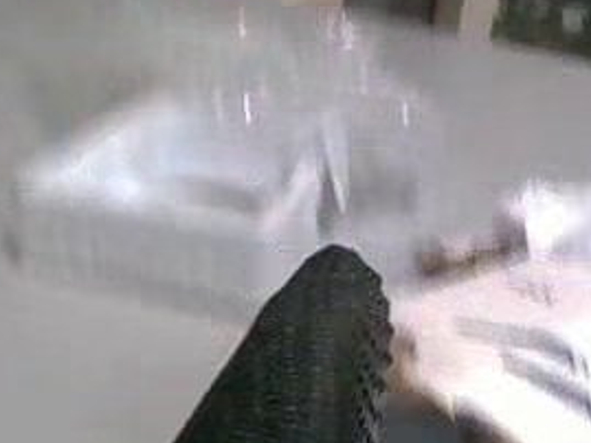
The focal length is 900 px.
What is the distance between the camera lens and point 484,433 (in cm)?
20.4

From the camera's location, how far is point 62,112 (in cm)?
48.6

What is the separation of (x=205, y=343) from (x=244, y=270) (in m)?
0.030

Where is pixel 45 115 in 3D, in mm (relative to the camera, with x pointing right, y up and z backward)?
(-127, 55, -480)

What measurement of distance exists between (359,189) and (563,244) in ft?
0.413

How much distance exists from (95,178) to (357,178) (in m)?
0.117

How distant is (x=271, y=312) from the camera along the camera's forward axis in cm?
8.3

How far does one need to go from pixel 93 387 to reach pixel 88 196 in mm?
76

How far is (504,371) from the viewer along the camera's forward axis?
224 mm

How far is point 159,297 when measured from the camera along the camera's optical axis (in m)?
0.336

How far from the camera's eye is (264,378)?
72 millimetres

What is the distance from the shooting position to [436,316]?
9.72 inches

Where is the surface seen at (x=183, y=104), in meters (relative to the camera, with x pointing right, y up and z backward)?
(-0.051, 0.055, -0.427)

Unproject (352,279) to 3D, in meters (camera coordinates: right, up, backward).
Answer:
(0.006, -0.006, -0.092)

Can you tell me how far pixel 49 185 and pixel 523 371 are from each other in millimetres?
196

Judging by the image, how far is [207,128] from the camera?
16.46 inches

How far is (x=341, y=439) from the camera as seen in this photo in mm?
68
